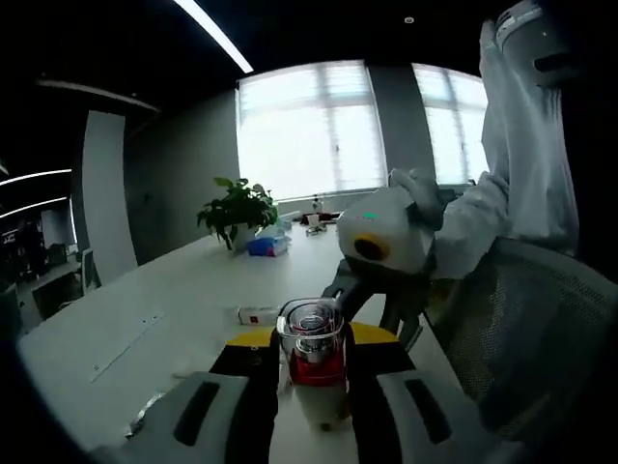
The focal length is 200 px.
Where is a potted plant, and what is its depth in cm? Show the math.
Pixel: (235, 217)
Edges: (225, 242), (251, 186)
Span in pixels = √((251 − 225)² + (242 − 186)²) = 62 px
Real span ≈ 29.3 cm
Distance from the camera = focal length × real span ÷ span in pixels = 200 × 29.3 ÷ 62 = 94.5 cm
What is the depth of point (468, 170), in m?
2.117
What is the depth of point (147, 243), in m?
2.740
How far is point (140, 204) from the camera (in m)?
2.636
